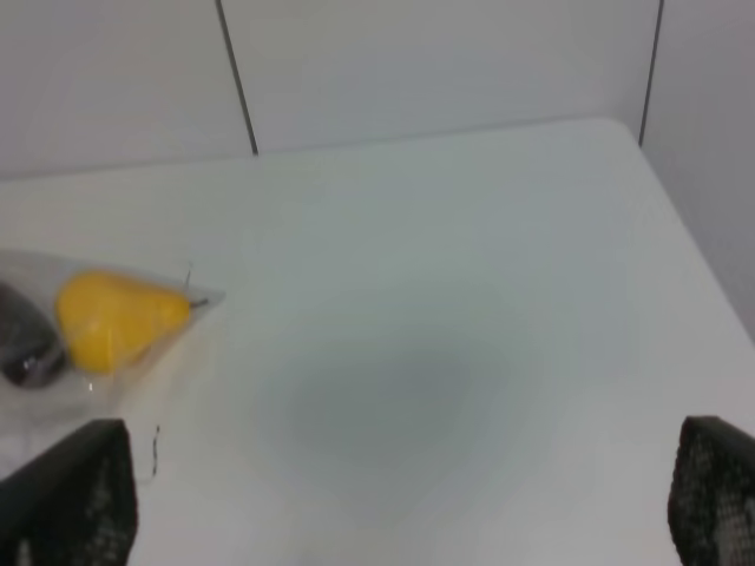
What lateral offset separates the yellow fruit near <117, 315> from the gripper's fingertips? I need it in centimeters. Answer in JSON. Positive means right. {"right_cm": -18.0}
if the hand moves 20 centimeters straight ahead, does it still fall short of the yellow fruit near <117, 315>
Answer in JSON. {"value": true}
